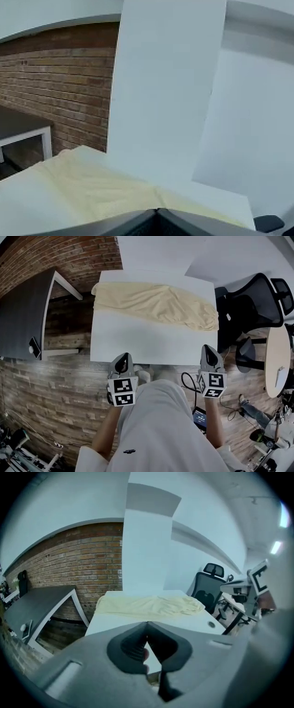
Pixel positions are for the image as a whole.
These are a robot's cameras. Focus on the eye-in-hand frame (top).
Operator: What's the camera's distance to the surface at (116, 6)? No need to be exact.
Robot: About 27 inches
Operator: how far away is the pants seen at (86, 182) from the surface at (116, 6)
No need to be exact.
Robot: About 30 inches
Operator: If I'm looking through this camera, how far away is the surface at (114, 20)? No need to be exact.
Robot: About 30 inches
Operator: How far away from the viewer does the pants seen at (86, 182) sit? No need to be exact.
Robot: About 20 inches
